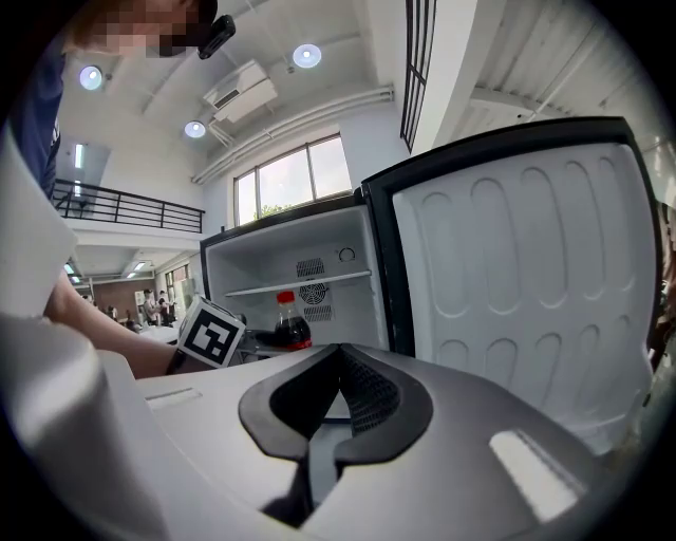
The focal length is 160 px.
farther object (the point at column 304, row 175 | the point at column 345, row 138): point at column 304, row 175
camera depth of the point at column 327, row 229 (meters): 0.35
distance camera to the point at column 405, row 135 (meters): 2.54
